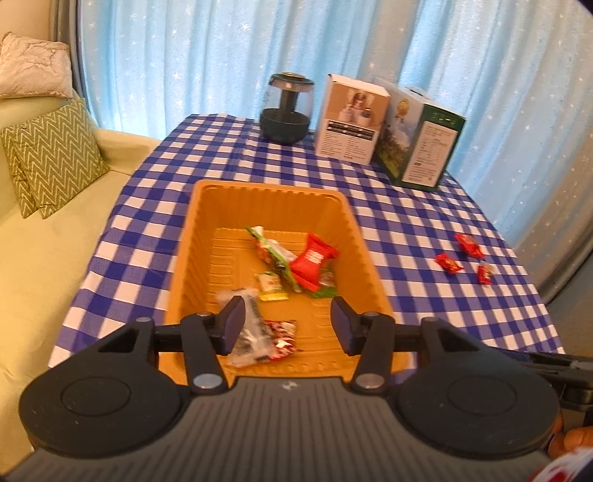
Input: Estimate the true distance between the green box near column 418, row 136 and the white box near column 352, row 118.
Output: 0.153 metres.
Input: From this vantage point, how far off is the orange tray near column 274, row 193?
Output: 0.382 metres.
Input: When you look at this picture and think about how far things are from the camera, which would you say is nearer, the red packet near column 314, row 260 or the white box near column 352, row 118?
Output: The red packet.
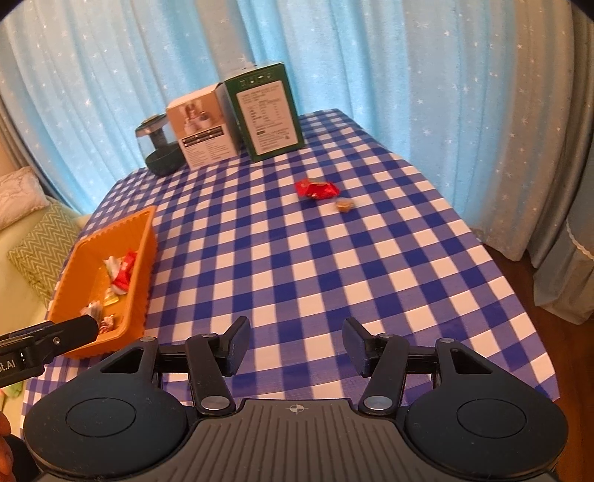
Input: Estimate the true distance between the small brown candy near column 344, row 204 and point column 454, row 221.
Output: 0.167 metres.
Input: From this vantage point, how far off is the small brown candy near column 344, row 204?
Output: 0.412 metres.
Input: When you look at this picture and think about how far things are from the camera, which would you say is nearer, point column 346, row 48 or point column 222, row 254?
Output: Point column 222, row 254.
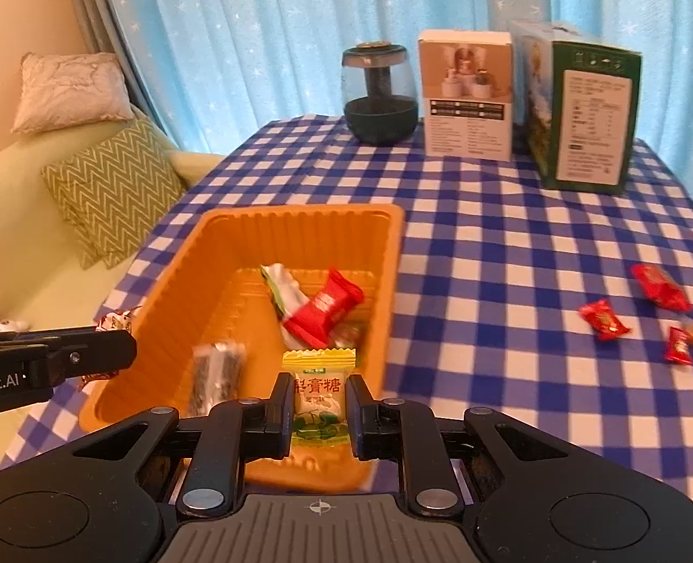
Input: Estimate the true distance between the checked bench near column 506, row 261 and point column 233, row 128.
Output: 1.109 metres.
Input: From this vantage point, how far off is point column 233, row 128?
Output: 1.227 metres.
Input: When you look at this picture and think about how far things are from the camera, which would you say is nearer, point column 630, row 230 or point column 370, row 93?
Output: Point column 630, row 230.
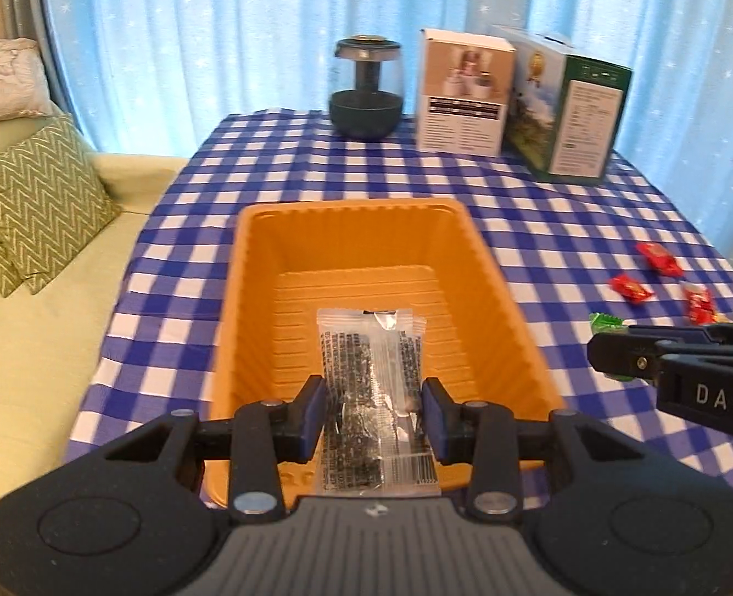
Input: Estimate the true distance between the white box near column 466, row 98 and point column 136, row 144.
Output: 1.055 metres.
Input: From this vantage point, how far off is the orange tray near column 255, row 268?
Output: 0.341 metres.
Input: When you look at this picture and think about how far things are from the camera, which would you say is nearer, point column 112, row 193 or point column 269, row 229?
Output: Point column 269, row 229.
